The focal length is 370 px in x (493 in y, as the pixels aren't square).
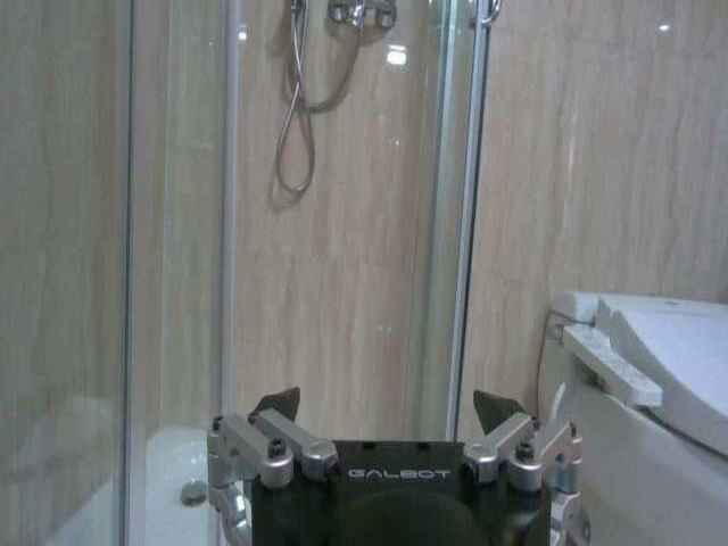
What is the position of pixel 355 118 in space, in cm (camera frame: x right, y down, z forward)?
(-4.8, -36.4, 116.2)

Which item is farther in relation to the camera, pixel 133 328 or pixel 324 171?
pixel 324 171

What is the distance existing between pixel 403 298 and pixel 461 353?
1.289ft

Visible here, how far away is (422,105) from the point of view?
3.859 ft

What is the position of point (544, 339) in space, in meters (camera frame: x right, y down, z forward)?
(0.580, 0.166, 1.237)

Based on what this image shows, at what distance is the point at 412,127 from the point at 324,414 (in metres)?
0.746

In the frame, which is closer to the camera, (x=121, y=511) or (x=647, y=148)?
(x=121, y=511)

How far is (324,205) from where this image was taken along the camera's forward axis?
1.169 m

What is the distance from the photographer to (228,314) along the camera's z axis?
43.7cm

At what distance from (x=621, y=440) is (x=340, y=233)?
0.840 metres

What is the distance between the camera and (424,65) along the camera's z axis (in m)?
1.172

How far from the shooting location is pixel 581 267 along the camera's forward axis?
1.243 m

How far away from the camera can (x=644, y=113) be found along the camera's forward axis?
123.1 centimetres

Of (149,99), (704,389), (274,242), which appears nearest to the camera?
(149,99)

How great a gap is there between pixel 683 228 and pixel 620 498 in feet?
2.603

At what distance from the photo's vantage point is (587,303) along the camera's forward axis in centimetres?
106.1

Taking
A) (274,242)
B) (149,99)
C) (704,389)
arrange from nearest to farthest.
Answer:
(149,99) < (704,389) < (274,242)

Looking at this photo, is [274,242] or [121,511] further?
[274,242]

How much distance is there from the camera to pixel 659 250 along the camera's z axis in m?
1.259

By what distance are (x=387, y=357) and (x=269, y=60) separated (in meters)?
0.786

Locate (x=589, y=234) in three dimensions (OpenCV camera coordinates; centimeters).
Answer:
(73.4, -9.7, 124.0)

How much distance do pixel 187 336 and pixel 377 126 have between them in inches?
30.47

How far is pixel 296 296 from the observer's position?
1.177 meters
